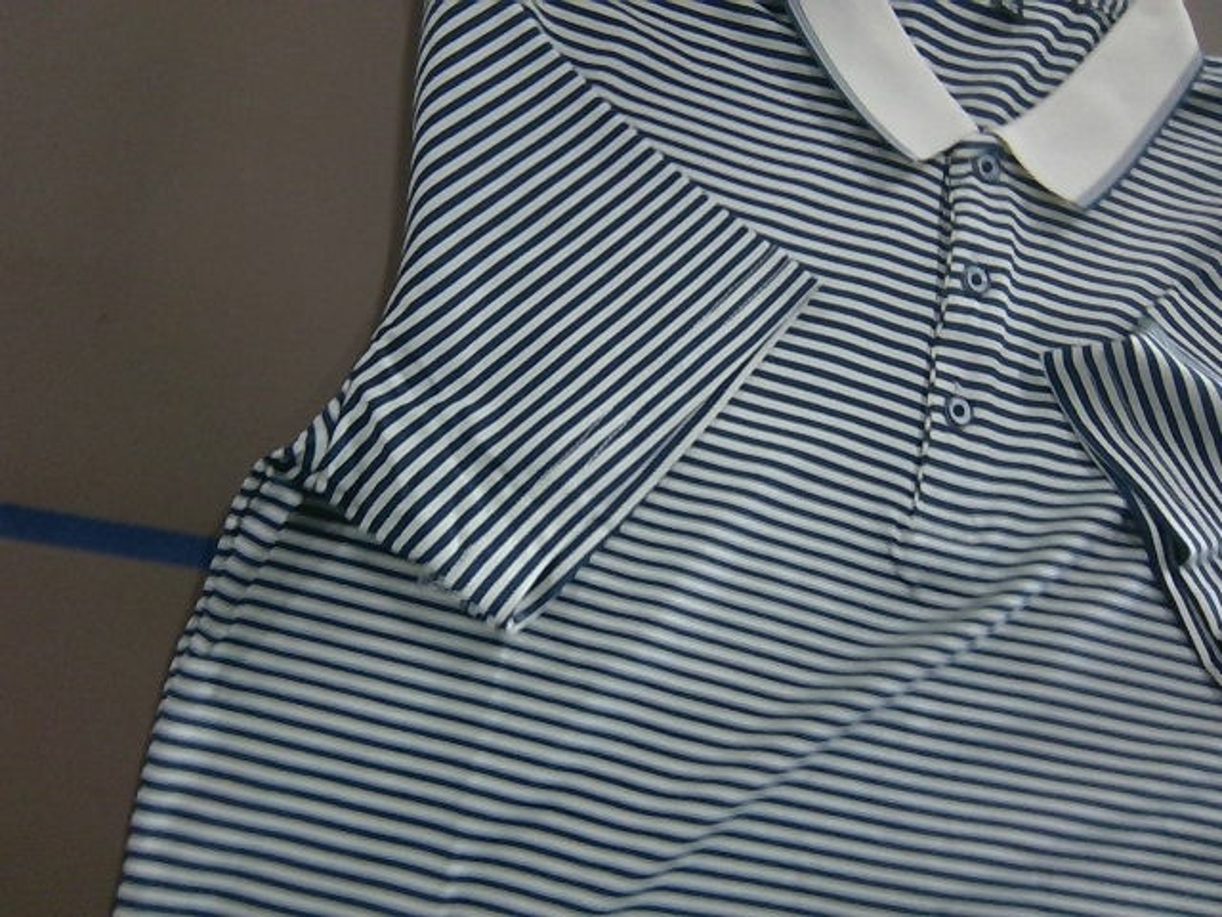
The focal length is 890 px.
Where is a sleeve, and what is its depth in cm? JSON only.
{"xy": [579, 310], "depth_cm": 29.5}
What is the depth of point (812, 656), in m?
0.283
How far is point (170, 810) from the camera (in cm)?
24.3
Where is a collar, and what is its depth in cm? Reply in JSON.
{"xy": [1089, 132], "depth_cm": 34.9}
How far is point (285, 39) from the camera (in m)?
0.298
